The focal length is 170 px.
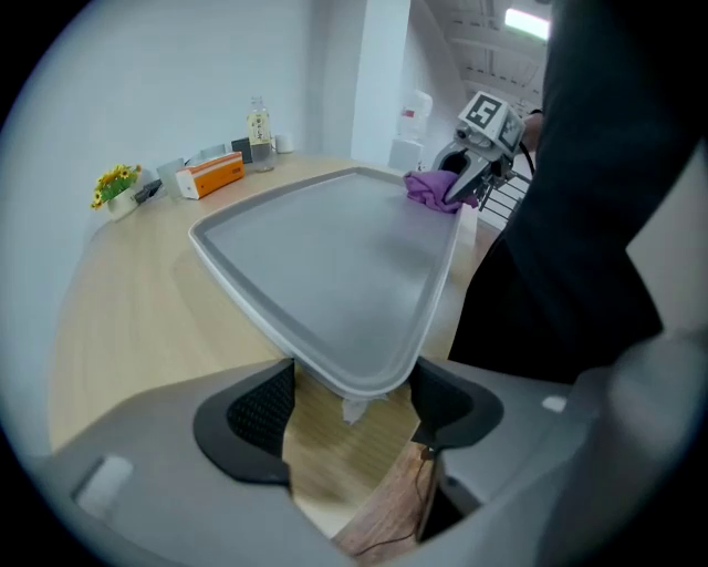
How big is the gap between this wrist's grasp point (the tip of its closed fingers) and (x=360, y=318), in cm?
2.7

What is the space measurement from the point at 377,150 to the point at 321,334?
4.829 ft

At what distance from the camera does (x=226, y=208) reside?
0.181 meters

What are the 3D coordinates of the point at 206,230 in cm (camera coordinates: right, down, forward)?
(-18.5, -6.3, 16.7)

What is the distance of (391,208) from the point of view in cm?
24.7

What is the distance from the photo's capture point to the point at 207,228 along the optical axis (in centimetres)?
16.8

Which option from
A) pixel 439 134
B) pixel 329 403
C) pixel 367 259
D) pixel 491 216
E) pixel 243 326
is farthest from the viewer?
pixel 491 216

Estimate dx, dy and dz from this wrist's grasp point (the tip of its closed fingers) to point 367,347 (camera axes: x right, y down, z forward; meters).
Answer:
(0.002, -0.010, -0.007)

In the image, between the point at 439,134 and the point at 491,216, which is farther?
the point at 491,216

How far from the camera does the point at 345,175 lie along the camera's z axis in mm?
345

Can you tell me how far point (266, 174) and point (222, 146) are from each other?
7.96 inches

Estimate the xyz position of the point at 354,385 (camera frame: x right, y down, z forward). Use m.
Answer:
(0.001, 0.049, 0.070)

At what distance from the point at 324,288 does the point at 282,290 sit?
3.3cm

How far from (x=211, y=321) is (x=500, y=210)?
3710 mm

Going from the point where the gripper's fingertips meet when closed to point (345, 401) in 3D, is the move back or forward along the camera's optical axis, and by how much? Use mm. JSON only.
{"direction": "back", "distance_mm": 25}

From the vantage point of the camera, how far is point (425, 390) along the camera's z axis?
0.068 m

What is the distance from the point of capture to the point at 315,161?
1.786 feet

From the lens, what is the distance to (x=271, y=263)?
144 mm

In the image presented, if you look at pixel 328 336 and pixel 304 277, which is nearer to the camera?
pixel 328 336

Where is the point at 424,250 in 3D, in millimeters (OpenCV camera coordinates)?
(83, -34, 181)

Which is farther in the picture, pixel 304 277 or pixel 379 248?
pixel 379 248

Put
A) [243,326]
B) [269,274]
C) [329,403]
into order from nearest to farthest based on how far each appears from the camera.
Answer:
[329,403], [243,326], [269,274]

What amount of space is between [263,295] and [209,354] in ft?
0.204

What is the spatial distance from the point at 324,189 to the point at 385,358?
0.284 m

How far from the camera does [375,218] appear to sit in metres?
0.219

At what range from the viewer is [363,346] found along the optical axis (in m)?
0.103

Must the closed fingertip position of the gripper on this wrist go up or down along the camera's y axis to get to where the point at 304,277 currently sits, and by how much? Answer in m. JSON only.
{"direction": "up", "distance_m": 0.056}
